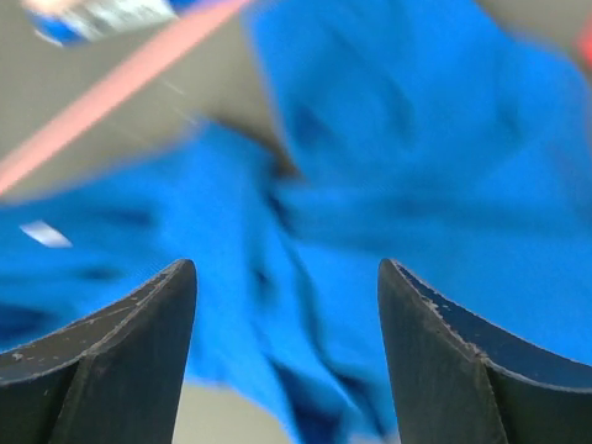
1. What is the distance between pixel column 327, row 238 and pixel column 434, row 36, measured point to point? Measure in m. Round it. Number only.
0.11
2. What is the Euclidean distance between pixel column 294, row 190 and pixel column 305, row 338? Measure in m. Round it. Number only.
0.08
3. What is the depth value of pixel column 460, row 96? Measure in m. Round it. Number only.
0.22
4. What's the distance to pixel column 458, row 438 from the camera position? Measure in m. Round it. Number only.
0.08
